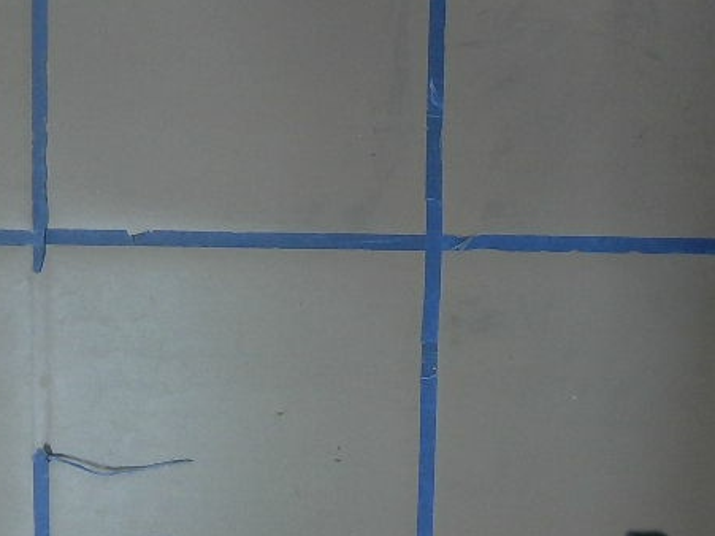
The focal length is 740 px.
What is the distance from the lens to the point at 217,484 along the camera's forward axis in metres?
0.468

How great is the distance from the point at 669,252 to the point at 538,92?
0.128 m

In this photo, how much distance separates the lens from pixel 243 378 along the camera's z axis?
1.525ft

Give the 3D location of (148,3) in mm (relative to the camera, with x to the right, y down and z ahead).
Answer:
(-128, -162, 453)

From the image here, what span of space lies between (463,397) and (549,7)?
0.802ft

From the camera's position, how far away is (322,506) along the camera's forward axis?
46.9cm

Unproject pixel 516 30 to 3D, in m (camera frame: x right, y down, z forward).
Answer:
(0.096, -0.144, 0.453)

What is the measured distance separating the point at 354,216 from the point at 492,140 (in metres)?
0.096

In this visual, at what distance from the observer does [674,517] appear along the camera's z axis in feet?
1.534

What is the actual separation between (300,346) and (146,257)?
0.366 ft

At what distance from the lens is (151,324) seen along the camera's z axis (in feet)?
1.520

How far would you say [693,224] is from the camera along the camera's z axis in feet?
1.504

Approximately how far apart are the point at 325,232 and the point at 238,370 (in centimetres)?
10.3

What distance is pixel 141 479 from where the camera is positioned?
468mm

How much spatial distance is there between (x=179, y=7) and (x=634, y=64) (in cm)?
27.9

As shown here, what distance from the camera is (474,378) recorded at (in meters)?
0.464

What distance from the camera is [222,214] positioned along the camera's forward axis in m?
0.460

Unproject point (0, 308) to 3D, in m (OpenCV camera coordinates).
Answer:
(-0.227, 0.026, 0.463)
